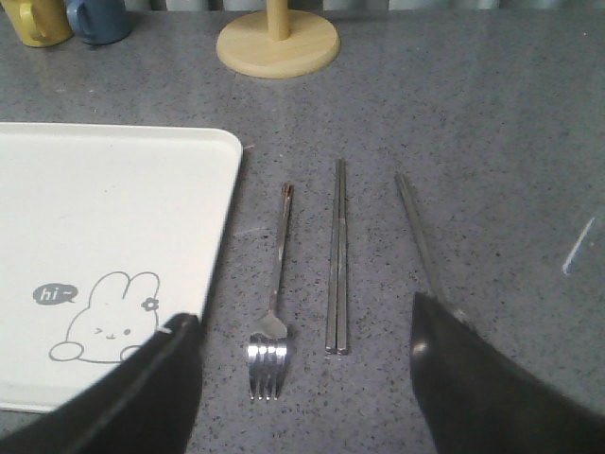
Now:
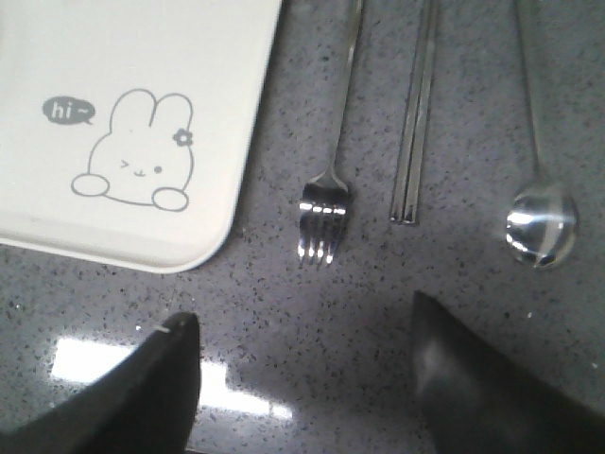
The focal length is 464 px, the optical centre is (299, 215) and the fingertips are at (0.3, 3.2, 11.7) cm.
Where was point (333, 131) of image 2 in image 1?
[274, 285]
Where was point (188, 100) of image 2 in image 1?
[156, 276]
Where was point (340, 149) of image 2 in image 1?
[281, 300]
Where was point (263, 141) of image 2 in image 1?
[217, 300]
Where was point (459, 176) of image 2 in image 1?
[378, 310]
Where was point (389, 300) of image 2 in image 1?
[334, 422]
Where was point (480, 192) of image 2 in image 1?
[397, 321]
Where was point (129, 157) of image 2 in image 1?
[103, 325]
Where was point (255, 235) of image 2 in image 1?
[211, 379]
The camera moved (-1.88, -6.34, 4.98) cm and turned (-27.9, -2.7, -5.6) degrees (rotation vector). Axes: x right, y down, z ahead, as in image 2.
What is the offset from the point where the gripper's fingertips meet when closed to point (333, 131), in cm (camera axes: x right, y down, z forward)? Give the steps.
Same point in image 1: (274, 285)
Lens distortion: small
Without the rotation = (274, 285) rotated by (27.9, 2.7, 5.6) degrees = (300, 51)
Disparity in y = 51 − 131 = -80 px
Pixels from centre = 51 − 215 = -164 px
Depth = (focal length × move down − pixels from centre × move ahead) / disparity = (464 × (-6.34) − (-164) × 4.98) / (-80) = (-2941.76 − (-816.72)) / (-80) = -2125.04 / (-80) = 26.6 cm
Right of the camera = (x − centre x) × depth / focal length = (333 − 299) × 26.6 / 464 = 1.9 cm
Down from the camera = (y − centre y) × depth / focal length = (131 − 215) × 26.6 / 464 = -4.8 cm
From the fingertips = (right, down, depth) − fingertips = (1.9, -4.8, 26.6) − (0.3, 3.2, 11.7) = (1.6, -8.0, 14.9) cm
Is that point where the fingertips would close? no
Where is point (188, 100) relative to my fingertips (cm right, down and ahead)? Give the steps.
Same point in image 1: (156, 276)
Lens distortion: small
Without the rotation = (156, 276) rotated by (27.9, 2.7, 5.6) degrees = (178, 29)
Disparity in y = 29 − 100 = -71 px
Pixels from centre = 29 − 215 = -186 px
Depth = (focal length × move down − pixels from centre × move ahead) / disparity = (464 × (-6.34) − (-186) × 4.98) / (-71) = (-2941.76 − (-926.28)) / (-71) = -2015.48 / (-71) = 28.4 cm
Right of the camera = (x − centre x) × depth / focal length = (188 − 299) × 28.4 / 464 = -6.8 cm
Down from the camera = (y − centre y) × depth / focal length = (100 − 215) × 28.4 / 464 = -7.0 cm
From the fingertips = (right, down, depth) − fingertips = (-6.8, -7.0, 28.4) − (0.3, 3.2, 11.7) = (-7.1, -10.2, 16.7) cm
Is that point where the fingertips would close? no
